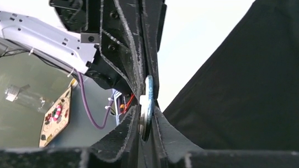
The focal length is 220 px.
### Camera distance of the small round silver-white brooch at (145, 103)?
0.130 m

